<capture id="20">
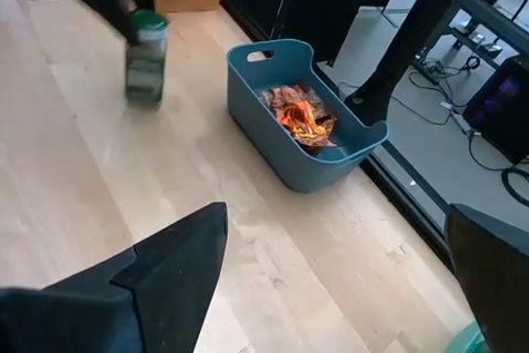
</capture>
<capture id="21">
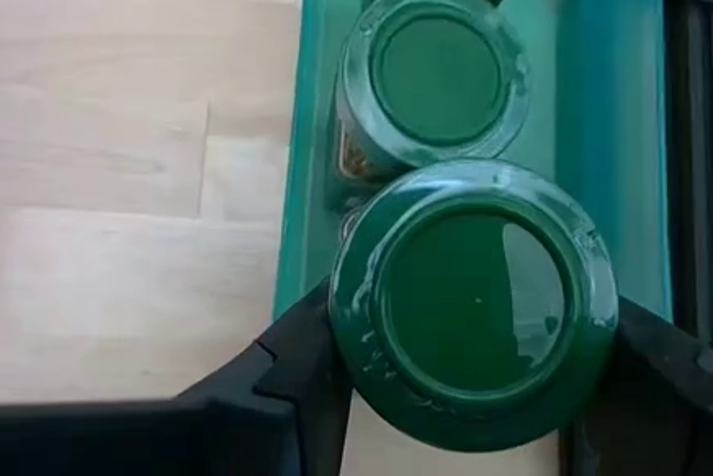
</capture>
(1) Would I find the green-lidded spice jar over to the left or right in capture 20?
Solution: left
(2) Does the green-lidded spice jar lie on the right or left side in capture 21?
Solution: right
